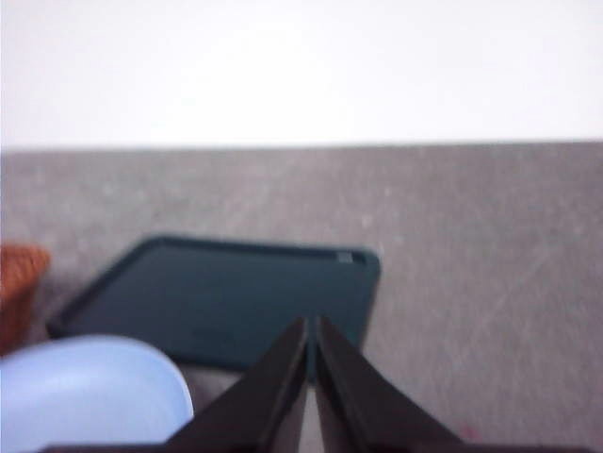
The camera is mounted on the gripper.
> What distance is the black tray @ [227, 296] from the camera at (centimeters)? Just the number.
37.0
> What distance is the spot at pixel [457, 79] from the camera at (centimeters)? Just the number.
64.9
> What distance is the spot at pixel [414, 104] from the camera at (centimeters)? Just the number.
68.2
